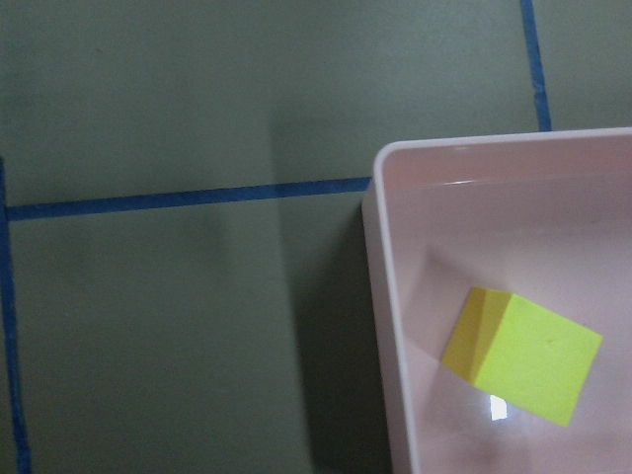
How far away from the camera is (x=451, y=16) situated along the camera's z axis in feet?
1.14

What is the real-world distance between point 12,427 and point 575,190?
437mm

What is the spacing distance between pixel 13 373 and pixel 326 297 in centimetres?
22.2

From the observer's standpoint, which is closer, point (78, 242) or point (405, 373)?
point (405, 373)

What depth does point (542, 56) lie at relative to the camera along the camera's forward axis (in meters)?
0.35

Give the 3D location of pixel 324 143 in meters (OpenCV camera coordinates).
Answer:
(0.006, -0.070, 0.336)

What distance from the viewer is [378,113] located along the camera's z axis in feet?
1.12

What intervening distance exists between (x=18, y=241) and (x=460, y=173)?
12.11 inches

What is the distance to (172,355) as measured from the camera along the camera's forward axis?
0.32 meters

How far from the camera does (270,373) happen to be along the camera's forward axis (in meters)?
0.33

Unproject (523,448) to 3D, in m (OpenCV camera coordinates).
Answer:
(0.152, 0.153, 0.335)

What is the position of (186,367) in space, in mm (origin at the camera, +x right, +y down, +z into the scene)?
(-91, 90, 323)

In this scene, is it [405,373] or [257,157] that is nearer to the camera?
[405,373]

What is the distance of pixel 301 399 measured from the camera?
1.070ft

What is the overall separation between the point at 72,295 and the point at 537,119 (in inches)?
14.29

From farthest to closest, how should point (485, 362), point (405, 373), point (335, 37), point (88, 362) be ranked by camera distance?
1. point (335, 37)
2. point (88, 362)
3. point (485, 362)
4. point (405, 373)

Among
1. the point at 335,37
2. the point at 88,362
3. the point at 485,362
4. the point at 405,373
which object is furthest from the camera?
the point at 335,37

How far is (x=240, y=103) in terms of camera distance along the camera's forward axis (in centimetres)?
33.3

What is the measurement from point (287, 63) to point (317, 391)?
239 mm

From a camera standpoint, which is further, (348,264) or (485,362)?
(348,264)

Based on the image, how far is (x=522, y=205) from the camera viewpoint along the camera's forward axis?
34.2cm

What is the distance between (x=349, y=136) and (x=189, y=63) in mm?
127

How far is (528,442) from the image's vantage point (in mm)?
336
